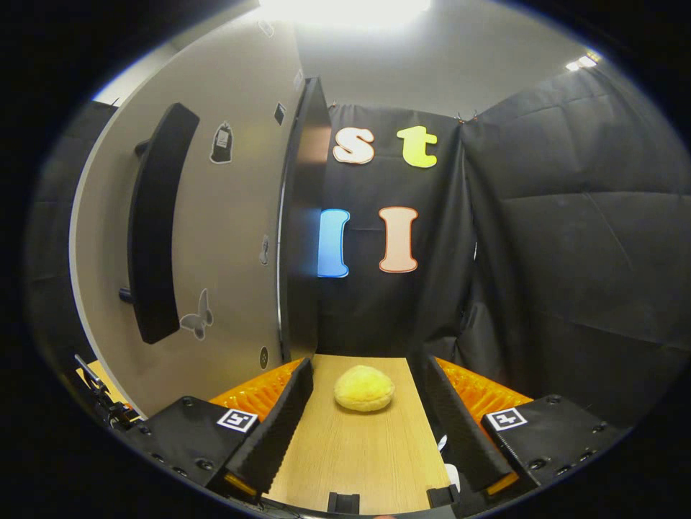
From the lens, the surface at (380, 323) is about 0.921 metres away.
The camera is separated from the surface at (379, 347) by 0.923 metres.
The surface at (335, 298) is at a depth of 0.914 metres.
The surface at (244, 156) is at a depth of 0.227 metres.
